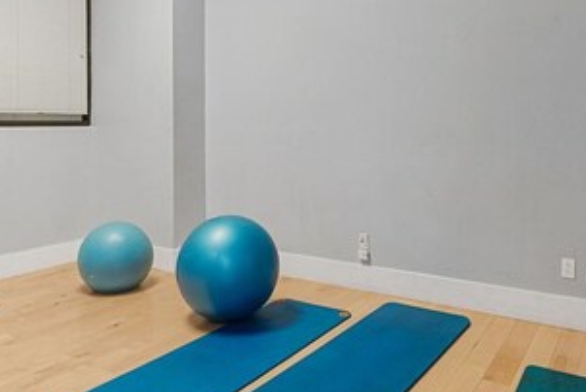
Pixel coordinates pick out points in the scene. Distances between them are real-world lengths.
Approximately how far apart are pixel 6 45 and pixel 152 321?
232 cm

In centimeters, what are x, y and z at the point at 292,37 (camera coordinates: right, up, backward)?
(0, 113, -375)

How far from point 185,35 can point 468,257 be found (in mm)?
2560

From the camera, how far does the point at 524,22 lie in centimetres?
283

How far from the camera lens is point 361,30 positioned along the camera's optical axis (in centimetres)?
343

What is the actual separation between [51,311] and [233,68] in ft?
6.62

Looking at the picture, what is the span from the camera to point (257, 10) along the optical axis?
3895mm

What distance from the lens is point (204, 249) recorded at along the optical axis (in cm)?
287

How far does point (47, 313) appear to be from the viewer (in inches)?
132

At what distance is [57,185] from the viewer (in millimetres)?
4321

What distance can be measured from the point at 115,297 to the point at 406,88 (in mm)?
2258

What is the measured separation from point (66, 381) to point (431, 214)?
2.10m

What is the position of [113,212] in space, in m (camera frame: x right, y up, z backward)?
(-1.43, -0.11, -4.49)

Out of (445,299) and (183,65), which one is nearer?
(445,299)

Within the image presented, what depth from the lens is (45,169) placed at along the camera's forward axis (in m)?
4.23

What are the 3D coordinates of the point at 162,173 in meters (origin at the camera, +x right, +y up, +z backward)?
(-0.97, 0.19, -4.13)

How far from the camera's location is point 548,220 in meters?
2.93

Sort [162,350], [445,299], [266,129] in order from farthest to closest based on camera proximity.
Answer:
[266,129], [445,299], [162,350]

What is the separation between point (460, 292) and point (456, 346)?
574 millimetres

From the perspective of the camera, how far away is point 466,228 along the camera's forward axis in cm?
321

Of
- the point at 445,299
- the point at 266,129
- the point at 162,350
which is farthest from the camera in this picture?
the point at 266,129

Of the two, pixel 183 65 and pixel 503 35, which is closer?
pixel 503 35

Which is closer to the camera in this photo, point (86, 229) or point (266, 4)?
point (266, 4)
